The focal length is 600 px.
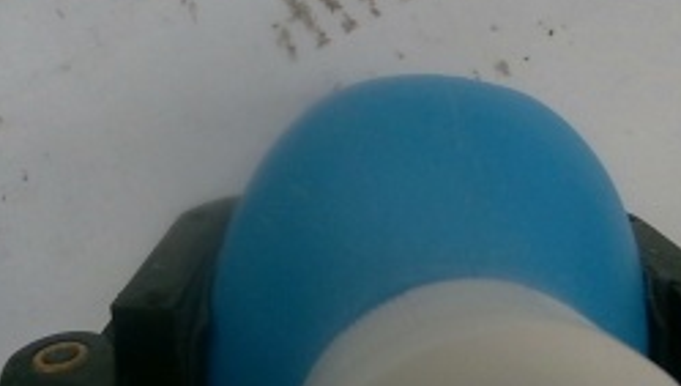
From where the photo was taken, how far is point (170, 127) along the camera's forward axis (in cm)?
21.9

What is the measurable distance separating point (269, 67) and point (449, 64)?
0.07 metres

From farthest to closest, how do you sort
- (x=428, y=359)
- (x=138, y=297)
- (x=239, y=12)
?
(x=239, y=12) > (x=138, y=297) > (x=428, y=359)

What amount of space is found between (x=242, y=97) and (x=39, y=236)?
0.09 meters

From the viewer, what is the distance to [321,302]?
0.234ft

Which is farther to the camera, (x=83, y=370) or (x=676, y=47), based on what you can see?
(x=676, y=47)

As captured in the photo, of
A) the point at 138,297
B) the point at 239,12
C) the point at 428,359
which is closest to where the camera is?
the point at 428,359

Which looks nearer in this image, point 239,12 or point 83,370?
point 83,370

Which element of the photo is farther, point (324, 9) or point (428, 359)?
point (324, 9)

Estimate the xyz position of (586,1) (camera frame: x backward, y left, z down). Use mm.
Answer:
(-224, -93, -72)

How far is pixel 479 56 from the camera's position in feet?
0.73

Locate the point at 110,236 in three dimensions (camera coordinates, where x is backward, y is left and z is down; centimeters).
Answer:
(-22.3, 8.6, 1.6)

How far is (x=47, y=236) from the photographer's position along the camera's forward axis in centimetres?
22.1

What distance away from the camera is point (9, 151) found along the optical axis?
21.7 centimetres

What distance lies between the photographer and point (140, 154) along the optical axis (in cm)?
22.0

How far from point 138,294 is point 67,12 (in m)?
0.17

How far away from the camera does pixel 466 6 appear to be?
0.22 metres

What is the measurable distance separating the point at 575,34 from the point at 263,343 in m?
0.20

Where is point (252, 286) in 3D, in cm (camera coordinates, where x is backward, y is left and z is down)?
(-7.8, 1.1, 1.2)

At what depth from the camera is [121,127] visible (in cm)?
21.8

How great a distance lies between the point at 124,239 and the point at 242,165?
0.05 m

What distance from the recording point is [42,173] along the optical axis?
8.59 inches
